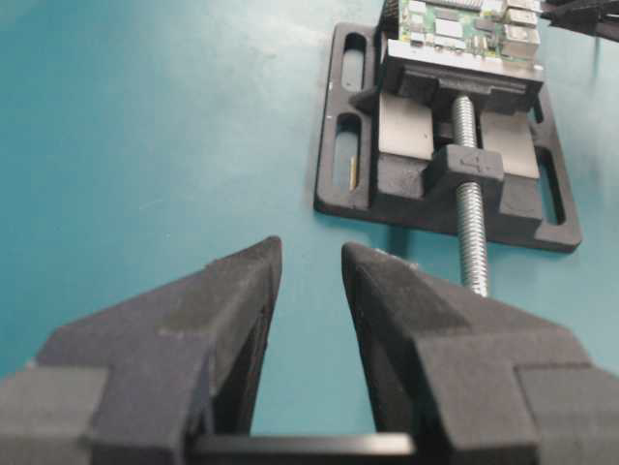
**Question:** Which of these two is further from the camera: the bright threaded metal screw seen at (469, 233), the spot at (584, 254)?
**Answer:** The spot at (584, 254)

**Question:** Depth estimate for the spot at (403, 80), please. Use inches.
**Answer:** 15.4 inches

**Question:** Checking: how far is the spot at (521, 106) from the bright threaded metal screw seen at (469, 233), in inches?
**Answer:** 5.3 inches

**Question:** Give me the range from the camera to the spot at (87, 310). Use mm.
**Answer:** 308 millimeters

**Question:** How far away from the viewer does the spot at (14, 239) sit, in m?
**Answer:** 0.327 meters

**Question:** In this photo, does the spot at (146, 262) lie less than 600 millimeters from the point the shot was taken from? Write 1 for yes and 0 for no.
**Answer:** 1

